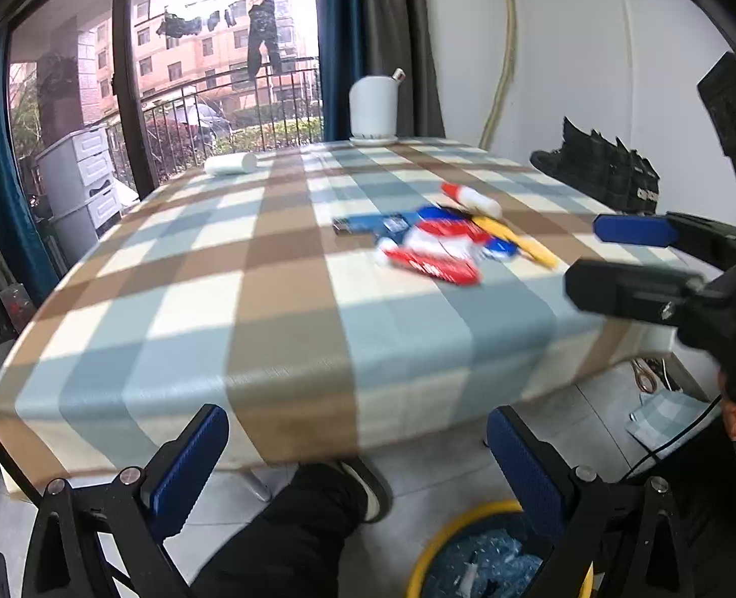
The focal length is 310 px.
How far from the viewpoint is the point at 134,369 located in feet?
0.452

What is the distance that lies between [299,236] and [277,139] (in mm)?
3149

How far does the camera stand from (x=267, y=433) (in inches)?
6.02

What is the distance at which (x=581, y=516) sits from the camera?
0.149 feet

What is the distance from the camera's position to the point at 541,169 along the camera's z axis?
0.690 meters

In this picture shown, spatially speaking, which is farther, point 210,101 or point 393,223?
point 210,101

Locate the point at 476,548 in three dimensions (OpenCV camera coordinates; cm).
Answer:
(17.5, 38.1, 34.6)

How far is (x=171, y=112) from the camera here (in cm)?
225.7

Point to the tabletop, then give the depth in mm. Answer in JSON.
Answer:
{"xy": [266, 281], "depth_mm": 205}

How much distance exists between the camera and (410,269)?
211mm

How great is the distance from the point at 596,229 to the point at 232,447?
0.869ft

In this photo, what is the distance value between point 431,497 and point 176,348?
0.568 metres

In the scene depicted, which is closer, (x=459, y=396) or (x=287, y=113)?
(x=459, y=396)

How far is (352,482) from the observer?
1.532 ft

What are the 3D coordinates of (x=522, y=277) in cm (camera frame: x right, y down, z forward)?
(10.9, -1.7, 20.2)

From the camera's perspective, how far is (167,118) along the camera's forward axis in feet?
7.470

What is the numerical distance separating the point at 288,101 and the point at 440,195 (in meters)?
3.054

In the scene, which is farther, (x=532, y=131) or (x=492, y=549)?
(x=532, y=131)

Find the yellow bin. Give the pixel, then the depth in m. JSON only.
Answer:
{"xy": [463, 524], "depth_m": 0.281}
